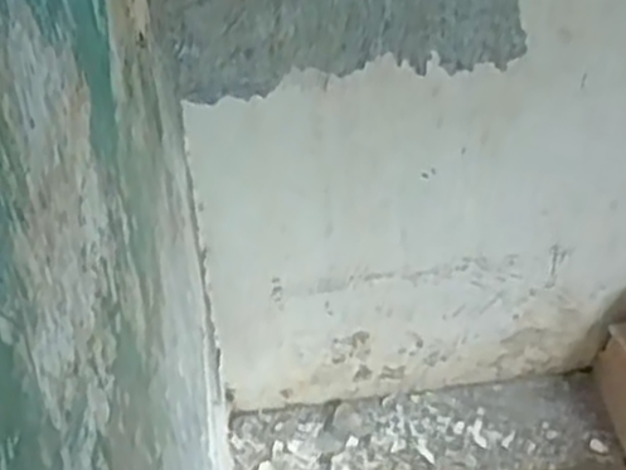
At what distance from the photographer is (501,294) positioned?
1649 mm

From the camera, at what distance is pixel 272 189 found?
1417 millimetres

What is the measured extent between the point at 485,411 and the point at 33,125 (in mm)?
1408

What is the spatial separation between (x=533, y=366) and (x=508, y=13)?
767mm

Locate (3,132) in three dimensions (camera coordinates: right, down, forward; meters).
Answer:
(-0.138, -0.046, 0.417)

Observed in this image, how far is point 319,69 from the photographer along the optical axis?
4.317ft

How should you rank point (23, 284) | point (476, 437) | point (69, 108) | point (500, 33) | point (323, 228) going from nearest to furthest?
1. point (23, 284)
2. point (69, 108)
3. point (500, 33)
4. point (323, 228)
5. point (476, 437)

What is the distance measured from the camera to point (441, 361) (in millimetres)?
1742

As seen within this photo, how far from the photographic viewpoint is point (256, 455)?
5.570 feet

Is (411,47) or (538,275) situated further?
(538,275)

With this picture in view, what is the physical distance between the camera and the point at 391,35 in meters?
1.281

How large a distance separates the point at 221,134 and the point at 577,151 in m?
0.550

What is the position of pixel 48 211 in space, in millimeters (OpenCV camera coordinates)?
(-136, -12, 483)

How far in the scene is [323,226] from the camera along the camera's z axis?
1483mm

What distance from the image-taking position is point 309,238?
58.91 inches

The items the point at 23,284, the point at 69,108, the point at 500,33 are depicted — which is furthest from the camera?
the point at 500,33

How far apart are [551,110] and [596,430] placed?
623 mm

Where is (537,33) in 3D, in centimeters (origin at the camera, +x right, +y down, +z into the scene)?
(30.6, -27.5, 128.7)

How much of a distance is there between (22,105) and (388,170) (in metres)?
1.025

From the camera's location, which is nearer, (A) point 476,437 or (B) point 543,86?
(B) point 543,86

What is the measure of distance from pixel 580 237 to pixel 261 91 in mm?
607

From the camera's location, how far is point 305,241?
4.927ft

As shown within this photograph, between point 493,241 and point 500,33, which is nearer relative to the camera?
point 500,33
